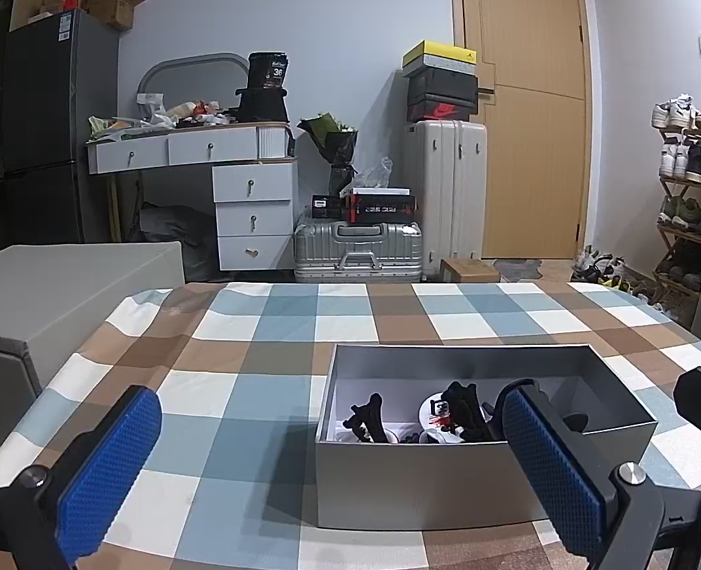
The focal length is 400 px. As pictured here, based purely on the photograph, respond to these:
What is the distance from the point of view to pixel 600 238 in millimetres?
2155

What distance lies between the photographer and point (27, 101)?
4.399 feet

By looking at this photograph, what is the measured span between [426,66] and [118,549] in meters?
1.818

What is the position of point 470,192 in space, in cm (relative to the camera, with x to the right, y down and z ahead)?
(51.2, -38.8, 162.9)

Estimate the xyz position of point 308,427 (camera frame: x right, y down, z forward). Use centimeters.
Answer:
(-2.8, 10.0, 27.0)

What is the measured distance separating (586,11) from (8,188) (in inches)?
137.85

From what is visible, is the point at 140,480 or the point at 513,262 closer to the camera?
the point at 140,480

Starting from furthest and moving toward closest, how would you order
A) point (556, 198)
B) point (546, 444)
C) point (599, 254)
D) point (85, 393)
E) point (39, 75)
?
point (556, 198), point (599, 254), point (39, 75), point (85, 393), point (546, 444)

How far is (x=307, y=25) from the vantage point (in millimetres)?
1781

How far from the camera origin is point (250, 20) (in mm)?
1747

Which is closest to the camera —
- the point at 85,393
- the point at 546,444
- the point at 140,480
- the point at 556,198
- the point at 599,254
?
the point at 546,444

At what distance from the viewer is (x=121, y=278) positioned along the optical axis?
42.7cm

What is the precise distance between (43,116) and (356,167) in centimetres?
165.1

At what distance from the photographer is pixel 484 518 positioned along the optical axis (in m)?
0.180

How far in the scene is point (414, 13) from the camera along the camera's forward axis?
1.787m

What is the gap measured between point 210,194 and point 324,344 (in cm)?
182.6

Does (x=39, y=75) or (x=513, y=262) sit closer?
(x=39, y=75)

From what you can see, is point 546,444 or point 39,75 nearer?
point 546,444

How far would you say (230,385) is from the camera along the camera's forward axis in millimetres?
315

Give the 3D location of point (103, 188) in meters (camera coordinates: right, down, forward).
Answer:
(-1.243, -0.487, 1.717)

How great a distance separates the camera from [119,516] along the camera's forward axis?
0.172 m

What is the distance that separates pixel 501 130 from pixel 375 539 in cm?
227.7

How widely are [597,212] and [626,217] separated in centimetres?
29.6
